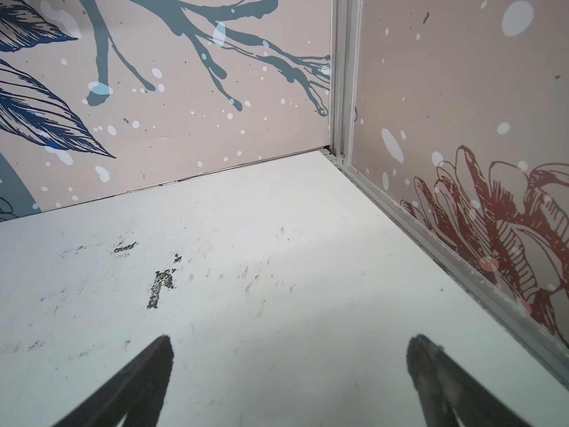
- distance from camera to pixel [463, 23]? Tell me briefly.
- Pixel [463, 23] lies at roughly 231 mm from the camera.
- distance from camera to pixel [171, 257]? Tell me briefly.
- Pixel [171, 257] lies at roughly 293 mm from the camera.
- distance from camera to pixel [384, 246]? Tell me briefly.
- Pixel [384, 246] lies at roughly 274 mm from the camera.
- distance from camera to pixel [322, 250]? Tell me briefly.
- Pixel [322, 250] lies at roughly 278 mm from the camera.
